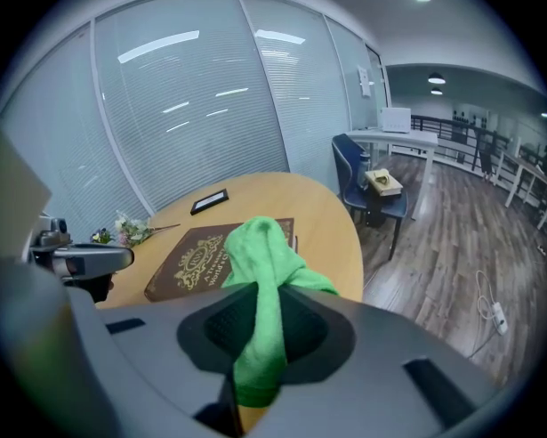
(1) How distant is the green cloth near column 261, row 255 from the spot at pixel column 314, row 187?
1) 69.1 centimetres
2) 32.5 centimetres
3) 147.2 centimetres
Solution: 2) 32.5 centimetres
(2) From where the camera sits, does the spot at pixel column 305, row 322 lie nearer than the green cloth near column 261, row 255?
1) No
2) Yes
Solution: 2) Yes
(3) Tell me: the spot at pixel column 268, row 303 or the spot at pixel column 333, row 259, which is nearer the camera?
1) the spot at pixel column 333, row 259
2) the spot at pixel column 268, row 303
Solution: 2) the spot at pixel column 268, row 303
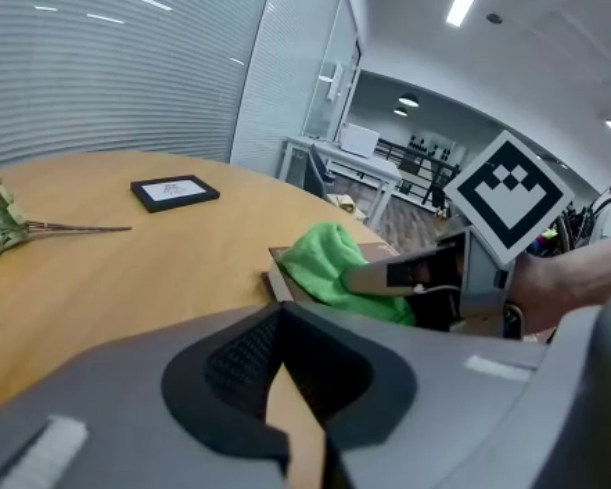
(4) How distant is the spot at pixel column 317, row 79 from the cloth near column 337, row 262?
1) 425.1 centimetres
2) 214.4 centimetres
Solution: 2) 214.4 centimetres
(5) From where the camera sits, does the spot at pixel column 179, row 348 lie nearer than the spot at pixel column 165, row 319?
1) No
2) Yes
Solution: 2) Yes
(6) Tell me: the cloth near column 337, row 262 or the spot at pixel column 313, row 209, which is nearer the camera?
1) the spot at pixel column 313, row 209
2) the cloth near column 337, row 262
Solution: 2) the cloth near column 337, row 262
